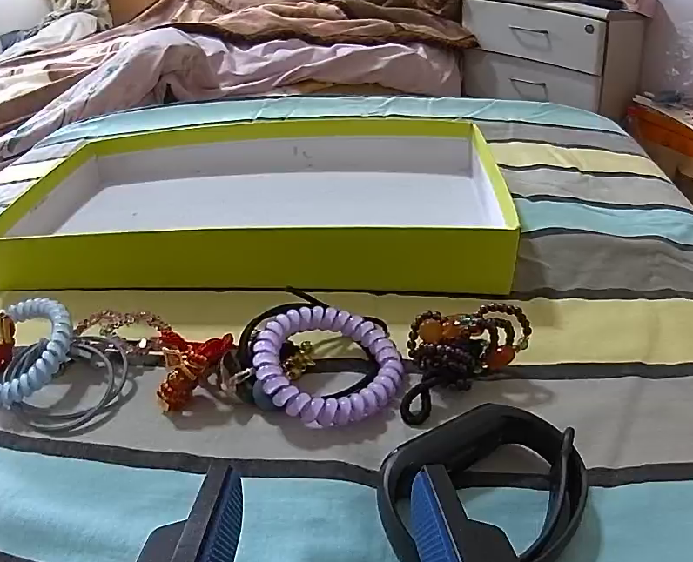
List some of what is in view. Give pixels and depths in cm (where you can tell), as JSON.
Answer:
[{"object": "shallow rectangular tray", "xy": [251, 259], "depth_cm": 23.8}, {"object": "red-and-gold charm", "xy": [192, 368], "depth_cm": 18.1}, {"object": "black rubber wristband", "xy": [488, 485], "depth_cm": 15.5}, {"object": "lilac coiled spiral band", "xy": [327, 368]}, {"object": "dark beaded bracelet", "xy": [467, 337]}]

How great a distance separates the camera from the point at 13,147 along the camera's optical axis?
658mm

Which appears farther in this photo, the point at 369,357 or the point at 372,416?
the point at 369,357

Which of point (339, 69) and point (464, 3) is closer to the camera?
point (339, 69)

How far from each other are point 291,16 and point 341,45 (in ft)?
0.91

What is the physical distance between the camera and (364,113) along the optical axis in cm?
46.7

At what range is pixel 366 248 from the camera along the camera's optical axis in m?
0.23

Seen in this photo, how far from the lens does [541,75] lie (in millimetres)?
1214

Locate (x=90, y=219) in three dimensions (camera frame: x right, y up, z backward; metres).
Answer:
(-0.165, 0.043, -0.318)

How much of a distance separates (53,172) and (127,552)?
0.28 m

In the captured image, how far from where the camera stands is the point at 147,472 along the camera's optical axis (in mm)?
162

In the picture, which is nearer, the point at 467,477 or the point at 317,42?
the point at 467,477

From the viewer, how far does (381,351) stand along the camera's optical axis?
0.648 ft

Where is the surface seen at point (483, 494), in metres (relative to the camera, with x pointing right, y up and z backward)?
(0.043, -0.065, -0.152)

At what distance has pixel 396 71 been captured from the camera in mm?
1178

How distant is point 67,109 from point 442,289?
2.353ft

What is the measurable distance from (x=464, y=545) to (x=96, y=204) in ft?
1.10

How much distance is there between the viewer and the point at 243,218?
0.995 feet
